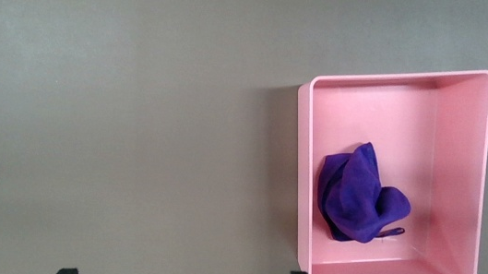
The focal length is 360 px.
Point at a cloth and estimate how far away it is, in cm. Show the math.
Pixel: (361, 196)
Edge pixels: (347, 153), (374, 237)
Span in pixels = sqrt((374 - 347)**2 + (237 - 153)**2) = 88 px
True span ~ 13.0 cm
Depth = focal length * true span / span in pixels = 360 * 13.0 / 88 = 53.2 cm
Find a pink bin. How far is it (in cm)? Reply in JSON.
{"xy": [458, 175], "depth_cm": 52.6}
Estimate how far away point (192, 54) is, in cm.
54.7
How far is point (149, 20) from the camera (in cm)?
53.8
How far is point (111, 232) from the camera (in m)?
0.593
